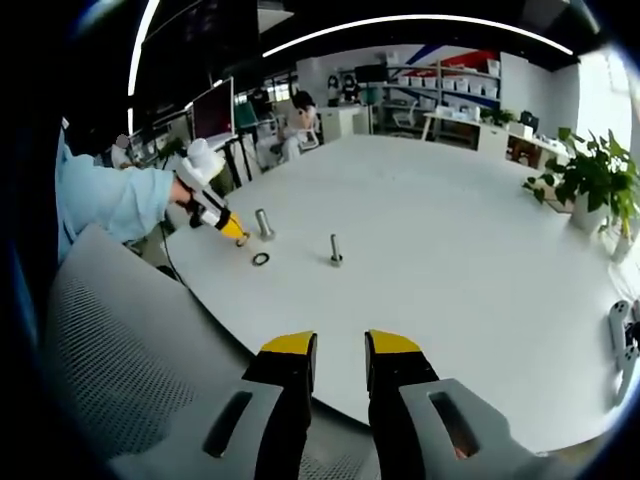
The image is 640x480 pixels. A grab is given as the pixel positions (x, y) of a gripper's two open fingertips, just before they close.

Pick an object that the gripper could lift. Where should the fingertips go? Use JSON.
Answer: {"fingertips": [[251, 225], [276, 221]]}

